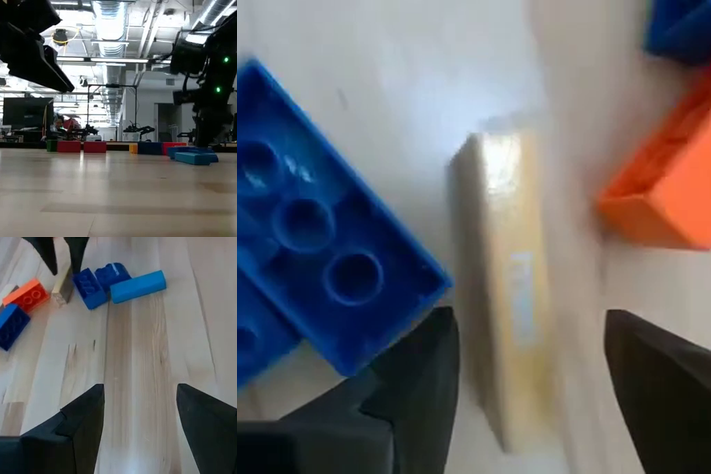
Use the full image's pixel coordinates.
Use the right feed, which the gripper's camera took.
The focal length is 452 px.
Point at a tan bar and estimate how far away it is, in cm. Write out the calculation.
Position in the image: (510, 289)
Endpoints: (490, 131), (516, 451)
Size in the image = sqrt((516 - 490)^2 + (451 - 131)^2) = 321 px
Physical size ≈ 7.7 cm
Depth = focal length * physical size / size in the image = 452 * 7.7 / 321 = 10.8 cm
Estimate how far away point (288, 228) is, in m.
0.098
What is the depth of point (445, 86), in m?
0.124
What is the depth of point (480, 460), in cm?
13.1
